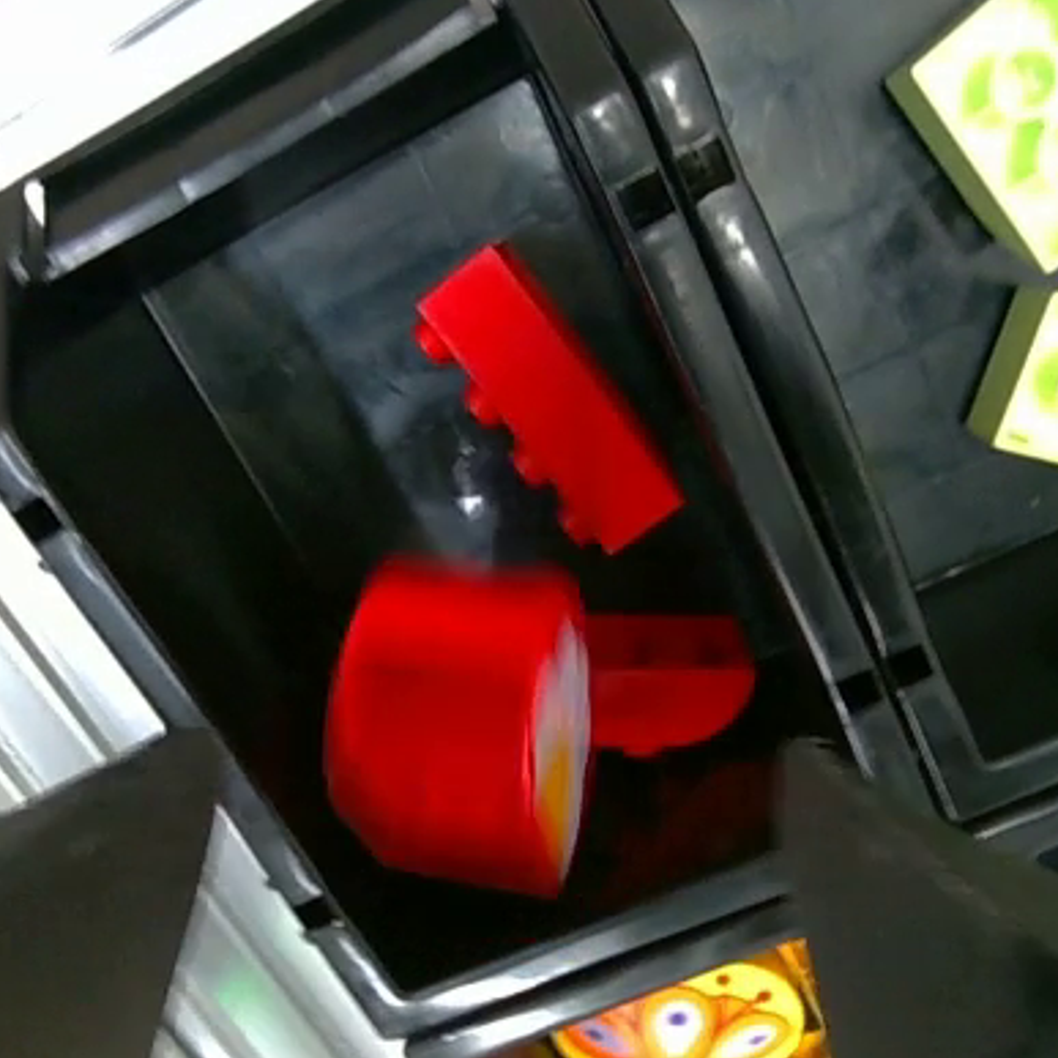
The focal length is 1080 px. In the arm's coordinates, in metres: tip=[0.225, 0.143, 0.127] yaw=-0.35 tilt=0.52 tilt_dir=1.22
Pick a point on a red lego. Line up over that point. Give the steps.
Red lego: pixel (490, 323)
Spot straight below the gripper: (504, 646)
Gap right in the picture ≈ -0.003 m
Gap up in the picture ≈ 0.053 m
Picture right, in the arm's axes = (cos(yaw), sin(yaw)) = (cos(-0.35), sin(-0.35)) = (0.939, -0.343)
Picture up, in the arm's axes = (-sin(yaw), cos(yaw)) = (0.343, 0.939)
Move = gap right × picture right + gap up × picture up = -0.003 × (0.939, -0.343) + 0.053 × (0.343, 0.939) = (0.015, 0.051) m
Goal = tip + move = (0.225, 0.143) + (0.015, 0.051) = (0.240, 0.194) m
Distance to move = √(0.015² + 0.051²) = 0.053 m
Lined up before the move (within 0.02 m)? 0.053 ≥ 0.02, so no
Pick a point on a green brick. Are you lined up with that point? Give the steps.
Green brick: pixel (1032, 99)
Spot straight below the gripper: (504, 646)
Gap right in the picture ≈ 0.099 m
Gap up in the picture ≈ 0.095 m
Picture right, in the arm's axes = (cos(yaw), sin(yaw)) = (cos(-0.35), sin(-0.35)) = (0.939, -0.343)
Picture up, in the arm's axes = (-sin(yaw), cos(yaw)) = (0.343, 0.939)
Move = gap right × picture right + gap up × picture up = 0.099 × (0.939, -0.343) + 0.095 × (0.343, 0.939) = (0.126, 0.055) m
Goal = tip + move = (0.225, 0.143) + (0.126, 0.055) = (0.351, 0.198) m
Distance to move = √(0.126² + 0.055²) = 0.137 m
Lined up (within 0.02 m)? 0.137 ≥ 0.02, so no
